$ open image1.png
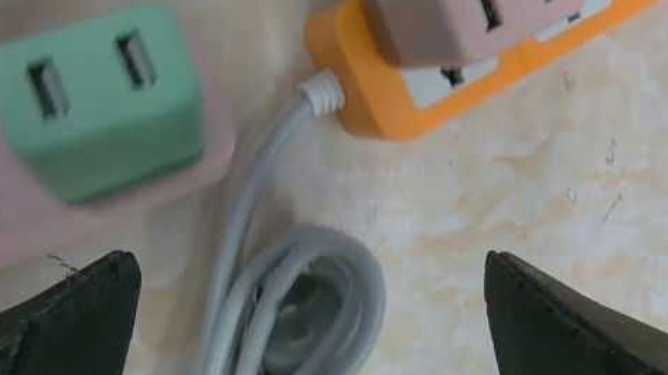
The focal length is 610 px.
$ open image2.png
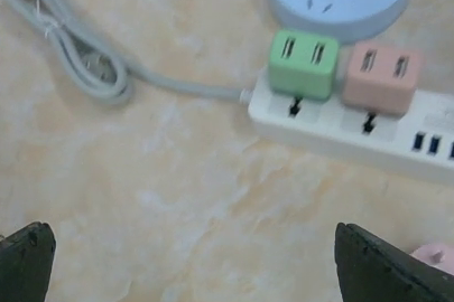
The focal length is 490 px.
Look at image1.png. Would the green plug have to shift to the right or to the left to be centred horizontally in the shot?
right

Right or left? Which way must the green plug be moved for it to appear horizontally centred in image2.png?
left

